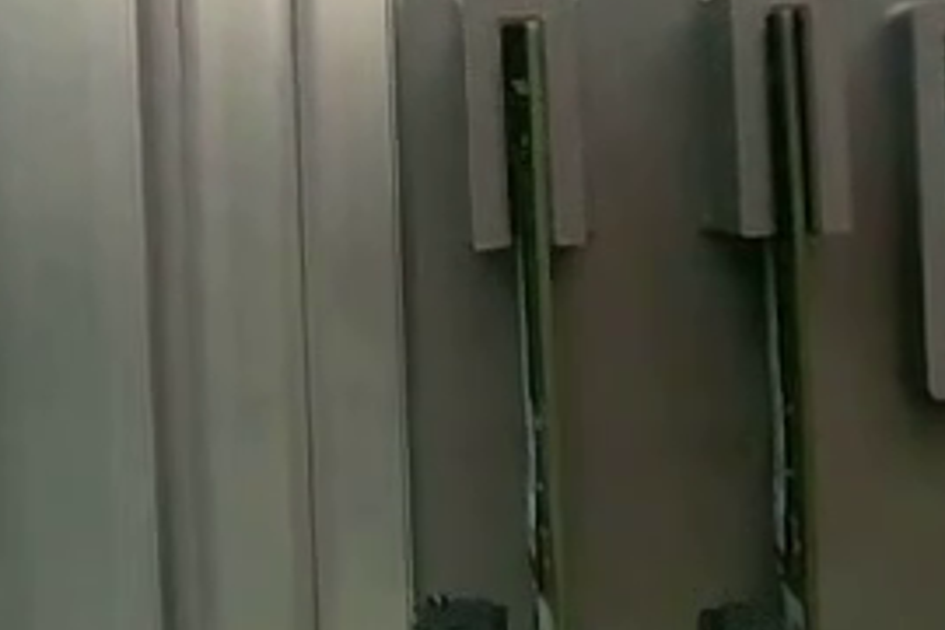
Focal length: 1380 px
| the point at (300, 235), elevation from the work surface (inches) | 0.0 |
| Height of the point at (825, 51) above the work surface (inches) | 1.3 |
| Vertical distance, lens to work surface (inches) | 8.6 |
